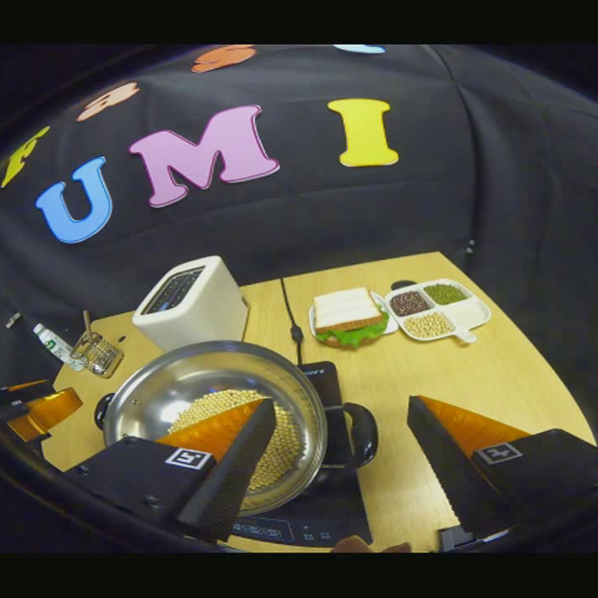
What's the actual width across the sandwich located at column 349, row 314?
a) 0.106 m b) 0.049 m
a
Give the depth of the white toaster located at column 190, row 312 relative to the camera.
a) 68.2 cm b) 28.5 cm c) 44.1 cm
b
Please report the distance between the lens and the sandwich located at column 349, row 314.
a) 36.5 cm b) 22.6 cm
a
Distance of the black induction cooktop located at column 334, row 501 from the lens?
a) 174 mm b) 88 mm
a
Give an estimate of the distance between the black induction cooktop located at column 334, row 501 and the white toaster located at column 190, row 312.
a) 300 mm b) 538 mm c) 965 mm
a
